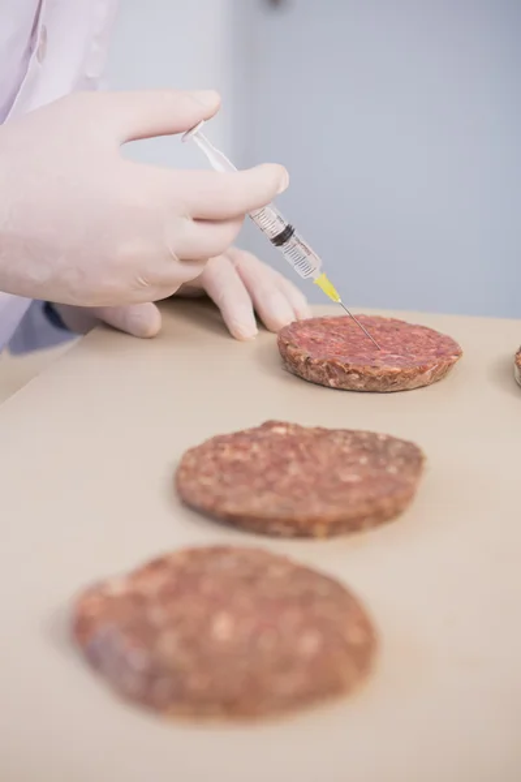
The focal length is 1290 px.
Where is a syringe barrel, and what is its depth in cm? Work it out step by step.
Position in the image: (287, 241)
Opposite edges: (259, 209), (318, 275)
Span in pixels = sqrt((318 - 259)**2 + (275 - 209)**2) = 89 px
True span ~ 4.9 cm
Distance from the camera = focal length * true span / span in pixels = 1290 * 4.9 / 89 = 71.0 cm
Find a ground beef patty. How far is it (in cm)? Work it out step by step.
Position in the image: (225, 632)
Opposite edges: (74, 627), (374, 640)
Span in pixels = sqrt((374 - 74)**2 + (640 - 627)**2) = 300 px
True span ~ 10.4 cm
Distance from the camera = focal length * true span / span in pixels = 1290 * 10.4 / 300 = 44.7 cm
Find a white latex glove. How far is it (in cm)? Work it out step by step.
Position in the image: (220, 287)
Opposite edges: (64, 321), (296, 289)
Span in pixels = sqrt((296 - 64)**2 + (321 - 289)**2) = 234 px
True span ~ 13.7 cm
Distance from the camera = focal length * true span / span in pixels = 1290 * 13.7 / 234 = 75.5 cm
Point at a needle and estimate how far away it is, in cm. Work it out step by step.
Position in the image: (360, 325)
Opposite edges: (339, 301), (380, 349)
Span in pixels = sqrt((380 - 339)**2 + (349 - 301)**2) = 63 px
True span ~ 3.5 cm
Distance from the camera = focal length * true span / span in pixels = 1290 * 3.5 / 63 = 71.7 cm
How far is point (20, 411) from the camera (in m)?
0.612
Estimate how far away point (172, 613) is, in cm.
45.1
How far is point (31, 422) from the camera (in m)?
0.600
